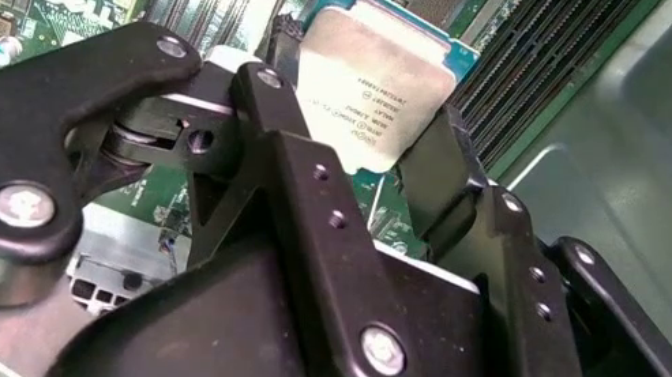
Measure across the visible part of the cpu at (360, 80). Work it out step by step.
Actual span ≈ 4.2 cm
Opposite edges: (300, 44), (429, 122)
Span in pixels = √((429 − 300)² + (122 − 44)²) = 151 px
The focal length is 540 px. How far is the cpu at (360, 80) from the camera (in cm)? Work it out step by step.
Distance = focal length × actual span ÷ span in pixels = 540 × 4.2 ÷ 151 = 15.0 cm
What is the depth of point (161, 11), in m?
0.20
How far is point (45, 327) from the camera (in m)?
0.06
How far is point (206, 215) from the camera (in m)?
0.11
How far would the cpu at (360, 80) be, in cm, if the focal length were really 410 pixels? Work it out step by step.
Distance = focal length × actual span ÷ span in pixels = 410 × 4.2 ÷ 151 = 11.4 cm
